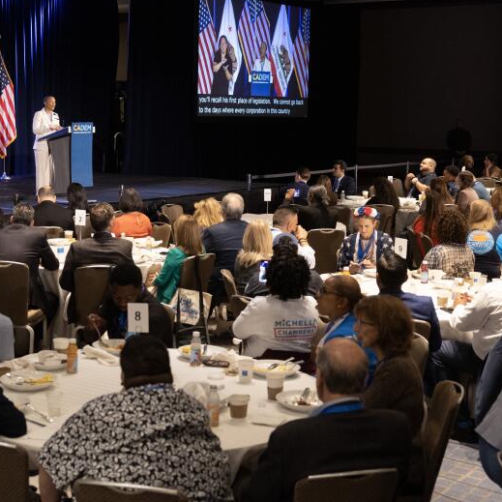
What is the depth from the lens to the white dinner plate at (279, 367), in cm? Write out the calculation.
Edge pixels: (253, 368), (300, 369)
Real size parallel to the image plane ≈ 22.9 cm
Size in the image = √((300 − 253)² + (369 − 368)²) = 47 px
Focal length ≈ 970 px
Distance = focal length × real size ÷ size in the image = 970 × 22.9 ÷ 47 = 472.6 cm
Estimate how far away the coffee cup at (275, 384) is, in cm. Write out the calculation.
Edge pixels: (274, 371), (274, 400)
Real size parallel to the image plane ≈ 13.0 cm
Size in the image = 400 − 371 = 29 px
Distance = focal length × real size ÷ size in the image = 970 × 13.0 ÷ 29 = 434.8 cm
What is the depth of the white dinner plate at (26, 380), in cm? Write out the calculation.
Edge pixels: (0, 380), (55, 380)
Real size parallel to the image plane ≈ 25.5 cm
Size in the image = 55 − 0 = 55 px
Distance = focal length × real size ÷ size in the image = 970 × 25.5 ÷ 55 = 449.7 cm
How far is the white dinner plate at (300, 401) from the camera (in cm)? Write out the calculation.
Edge pixels: (277, 403), (318, 398)
Real size parallel to the image plane ≈ 17.8 cm
Size in the image = √((318 − 277)² + (403 − 398)²) = 41 px
Distance = focal length × real size ÷ size in the image = 970 × 17.8 ÷ 41 = 421.1 cm
